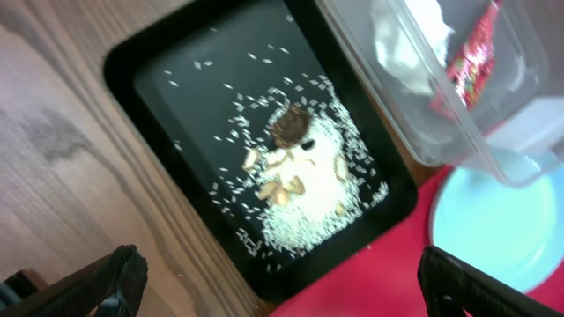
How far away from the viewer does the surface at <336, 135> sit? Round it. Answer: 30 centimeters.
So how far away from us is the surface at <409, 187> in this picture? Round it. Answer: 29 centimeters.
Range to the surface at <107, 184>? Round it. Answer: 28 centimeters.
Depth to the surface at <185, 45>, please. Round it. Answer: 27 centimeters.
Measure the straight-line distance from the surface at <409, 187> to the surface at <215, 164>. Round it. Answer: 20 centimeters.
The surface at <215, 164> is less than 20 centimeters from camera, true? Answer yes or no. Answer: No.
